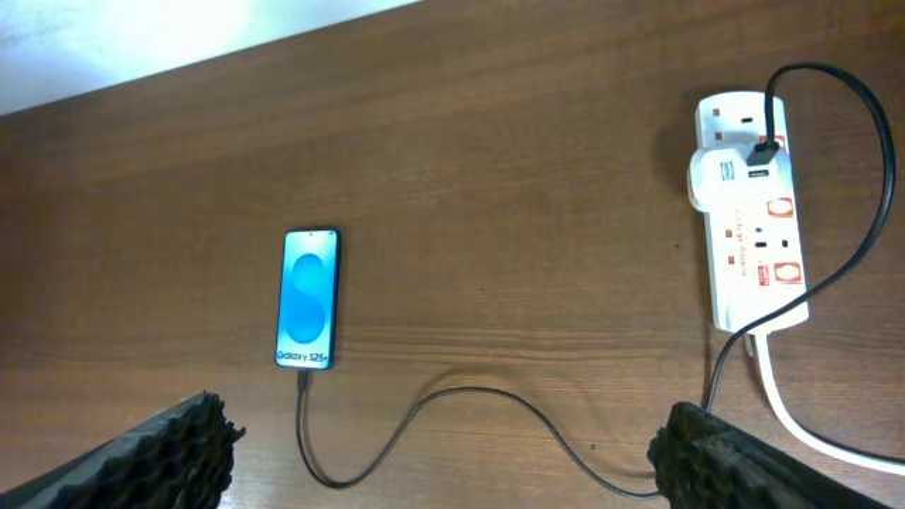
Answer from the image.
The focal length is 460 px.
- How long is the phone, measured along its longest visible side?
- Roughly 15.5 centimetres.
